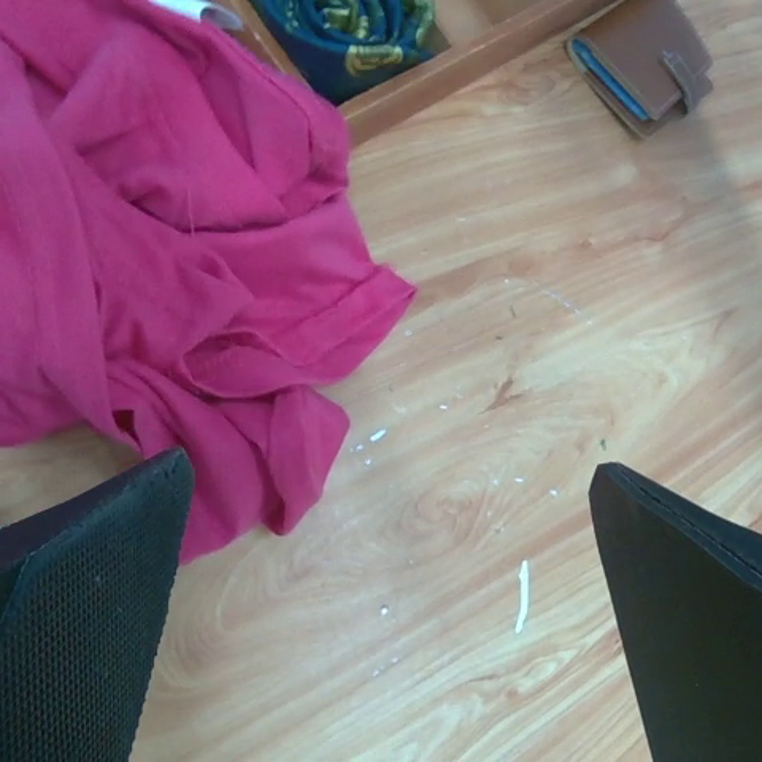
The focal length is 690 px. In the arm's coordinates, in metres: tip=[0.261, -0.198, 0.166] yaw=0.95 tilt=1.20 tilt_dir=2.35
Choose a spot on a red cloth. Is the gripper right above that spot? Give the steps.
Red cloth: at (38, 242)
Going straight down, the gripper lands at: (259, 524)
Error right in the picture ≈ -0.087 m
Error up in the picture ≈ 0.079 m
Picture right, in the arm's axes = (cos(yaw), sin(yaw)) = (cos(0.95), sin(0.95)) = (0.582, 0.813)
Picture up, in the arm's axes = (-sin(yaw), cos(yaw)) = (-0.813, 0.582)
Move = error right × picture right + error up × picture up = -0.087 × (0.582, 0.813) + 0.079 × (-0.813, 0.582) = (-0.115, -0.025) m
Goal = tip + move = (0.261, -0.198) + (-0.115, -0.025) = (0.146, -0.223) m
Distance to move = √((-0.115)² + (-0.025)²) = 0.118 m
Lined up (within 0.02 m)? 0.118 ≥ 0.02, so no
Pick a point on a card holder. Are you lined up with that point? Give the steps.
Card holder: at (637, 51)
Going straight down, the gripper lands at: (259, 524)
Error right in the picture ≈ 0.215 m
Error up in the picture ≈ 0.303 m
Picture right, in the arm's axes = (cos(yaw), sin(yaw)) = (cos(0.95), sin(0.95)) = (0.582, 0.813)
Picture up, in the arm's axes = (-sin(yaw), cos(yaw)) = (-0.813, 0.582)
Move = error right × picture right + error up × picture up = 0.215 × (0.582, 0.813) + 0.303 × (-0.813, 0.582) = (-0.121, 0.351) m
Goal = tip + move = (0.261, -0.198) + (-0.121, 0.351) = (0.140, 0.153) m
Distance to move = √((-0.121)² + 0.351²) = 0.371 m
Lined up (within 0.02 m)? 0.371 ≥ 0.02, so no
